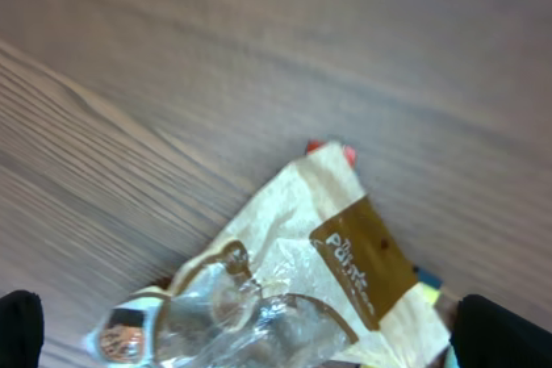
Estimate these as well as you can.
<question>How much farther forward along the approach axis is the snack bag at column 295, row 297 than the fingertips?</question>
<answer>6 inches</answer>
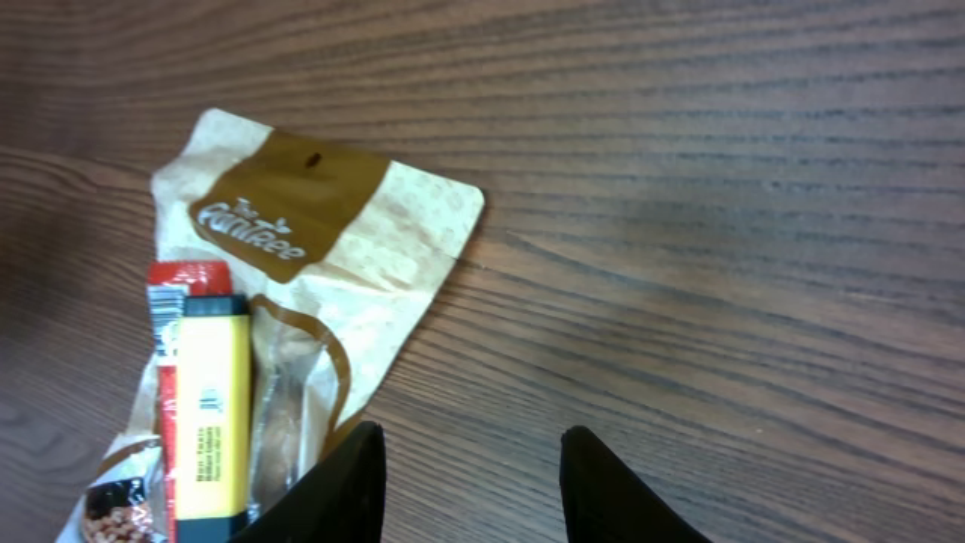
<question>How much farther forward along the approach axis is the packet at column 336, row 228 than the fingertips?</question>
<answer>4 inches</answer>
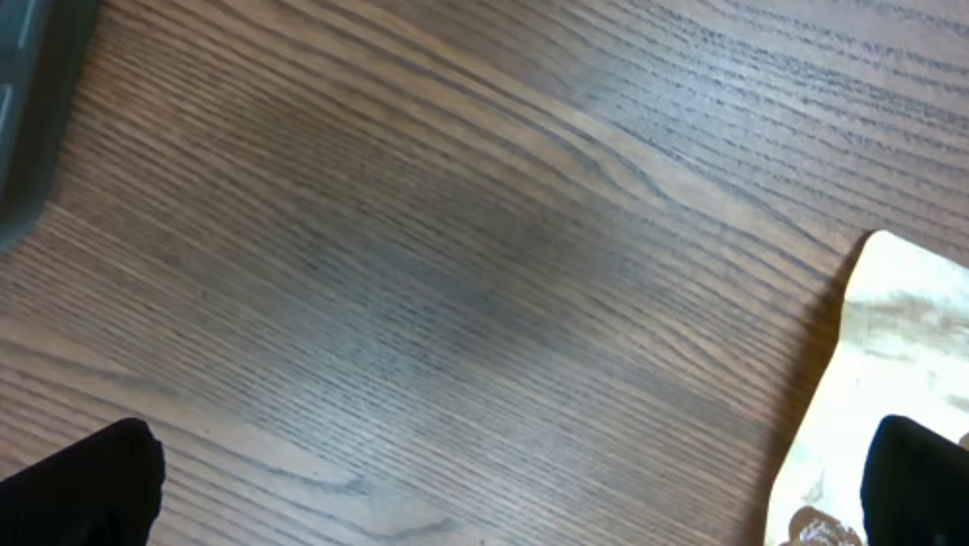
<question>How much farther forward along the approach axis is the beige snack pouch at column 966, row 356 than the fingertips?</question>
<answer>4 inches</answer>
